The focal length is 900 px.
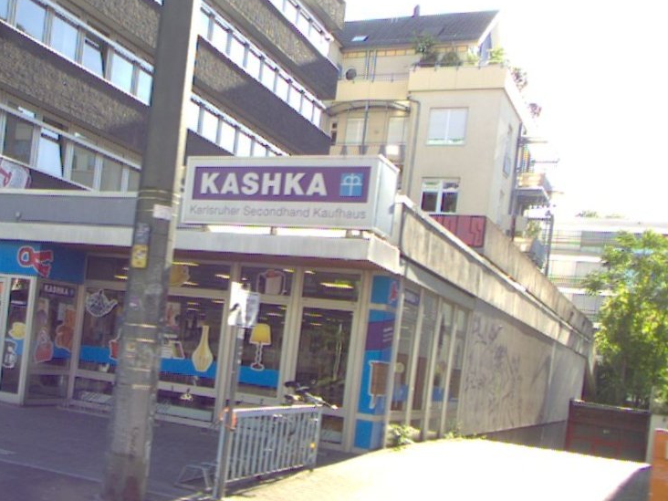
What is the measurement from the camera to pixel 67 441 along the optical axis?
485 inches

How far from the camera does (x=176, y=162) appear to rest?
8.43 metres

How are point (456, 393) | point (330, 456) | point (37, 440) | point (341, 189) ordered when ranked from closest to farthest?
1. point (37, 440)
2. point (341, 189)
3. point (330, 456)
4. point (456, 393)

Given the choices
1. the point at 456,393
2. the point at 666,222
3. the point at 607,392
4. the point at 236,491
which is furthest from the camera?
the point at 666,222

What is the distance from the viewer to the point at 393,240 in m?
14.3

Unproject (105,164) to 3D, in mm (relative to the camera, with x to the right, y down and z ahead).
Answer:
(-7481, -2799, 29363)

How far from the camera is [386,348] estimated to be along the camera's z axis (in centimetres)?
1442

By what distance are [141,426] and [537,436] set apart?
88.9 ft

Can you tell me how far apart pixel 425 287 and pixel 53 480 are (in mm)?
8425

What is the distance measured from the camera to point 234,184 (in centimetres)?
1372

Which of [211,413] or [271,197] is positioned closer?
[271,197]

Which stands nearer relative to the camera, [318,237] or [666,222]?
[318,237]

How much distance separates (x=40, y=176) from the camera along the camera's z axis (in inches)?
888

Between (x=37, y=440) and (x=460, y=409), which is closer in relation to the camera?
(x=37, y=440)

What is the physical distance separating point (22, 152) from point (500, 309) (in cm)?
1351

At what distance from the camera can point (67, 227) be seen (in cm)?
1628

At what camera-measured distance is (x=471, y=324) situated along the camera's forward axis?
20445 mm

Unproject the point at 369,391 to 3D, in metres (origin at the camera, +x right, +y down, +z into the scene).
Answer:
(0.52, 2.08, 14.17)

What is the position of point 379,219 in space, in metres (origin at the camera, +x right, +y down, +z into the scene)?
(0.57, -0.40, 13.17)

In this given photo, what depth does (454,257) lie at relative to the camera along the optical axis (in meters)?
18.0

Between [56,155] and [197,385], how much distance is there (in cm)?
1045

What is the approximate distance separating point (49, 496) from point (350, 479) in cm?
468

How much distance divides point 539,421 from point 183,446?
2193 centimetres
